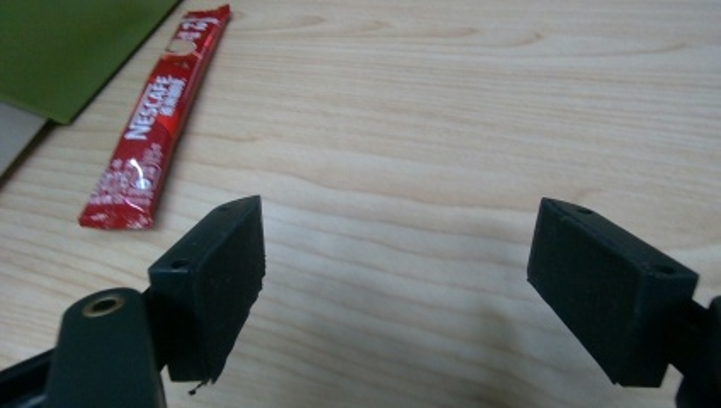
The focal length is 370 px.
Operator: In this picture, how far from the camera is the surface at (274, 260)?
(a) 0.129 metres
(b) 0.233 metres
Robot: (a)
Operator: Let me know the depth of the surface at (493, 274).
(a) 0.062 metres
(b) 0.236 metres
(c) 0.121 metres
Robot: (c)
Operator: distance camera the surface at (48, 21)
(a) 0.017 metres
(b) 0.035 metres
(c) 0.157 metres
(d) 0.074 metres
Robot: (c)
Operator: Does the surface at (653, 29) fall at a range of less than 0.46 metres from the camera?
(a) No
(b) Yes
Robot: (b)
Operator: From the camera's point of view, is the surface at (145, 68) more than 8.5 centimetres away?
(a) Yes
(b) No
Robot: (a)
